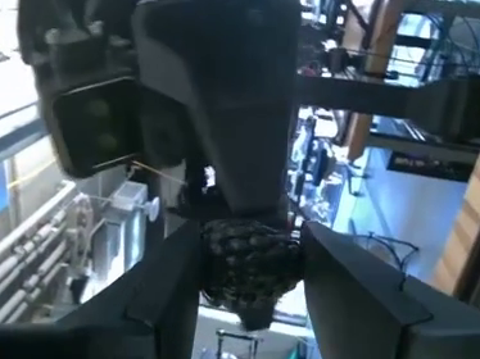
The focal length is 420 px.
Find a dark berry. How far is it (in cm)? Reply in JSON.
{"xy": [248, 269], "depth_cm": 10.0}
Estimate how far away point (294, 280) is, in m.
0.104
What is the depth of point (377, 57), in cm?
165.8
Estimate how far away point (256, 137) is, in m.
0.119
